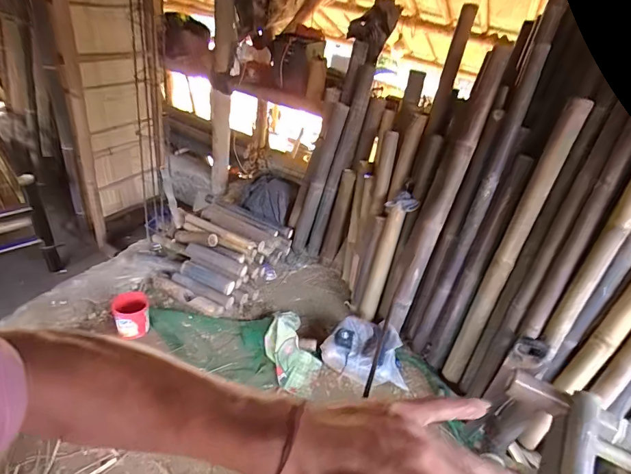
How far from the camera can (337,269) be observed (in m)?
2.229

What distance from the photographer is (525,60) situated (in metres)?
1.552

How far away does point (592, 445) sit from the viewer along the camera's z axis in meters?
0.912

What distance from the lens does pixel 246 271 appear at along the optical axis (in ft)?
6.572

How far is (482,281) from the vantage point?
1.628 m

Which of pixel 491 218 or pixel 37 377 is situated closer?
pixel 37 377

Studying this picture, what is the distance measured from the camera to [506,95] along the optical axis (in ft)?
5.238

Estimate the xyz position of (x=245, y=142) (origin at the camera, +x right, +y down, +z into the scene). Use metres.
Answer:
(-0.510, -0.689, 2.784)

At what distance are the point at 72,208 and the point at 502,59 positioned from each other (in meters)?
2.460

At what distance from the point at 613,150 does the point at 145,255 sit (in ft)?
6.706

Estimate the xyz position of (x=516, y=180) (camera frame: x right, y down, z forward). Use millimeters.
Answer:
(805, -226, 1536)

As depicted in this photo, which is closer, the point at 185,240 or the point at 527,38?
the point at 527,38

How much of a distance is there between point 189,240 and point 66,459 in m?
1.080

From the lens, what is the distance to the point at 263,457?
0.731 feet

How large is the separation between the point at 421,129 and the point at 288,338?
116.1 cm

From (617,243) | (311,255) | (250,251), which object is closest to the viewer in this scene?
(617,243)

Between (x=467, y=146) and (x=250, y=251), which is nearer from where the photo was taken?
(x=467, y=146)

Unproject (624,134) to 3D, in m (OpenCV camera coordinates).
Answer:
(1.012, -0.335, 1.255)

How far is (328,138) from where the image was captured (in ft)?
6.848

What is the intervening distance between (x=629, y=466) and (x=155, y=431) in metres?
1.185

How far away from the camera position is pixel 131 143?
241.9cm

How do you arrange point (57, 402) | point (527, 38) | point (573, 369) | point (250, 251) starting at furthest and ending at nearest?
1. point (250, 251)
2. point (527, 38)
3. point (573, 369)
4. point (57, 402)

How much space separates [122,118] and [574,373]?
8.661ft
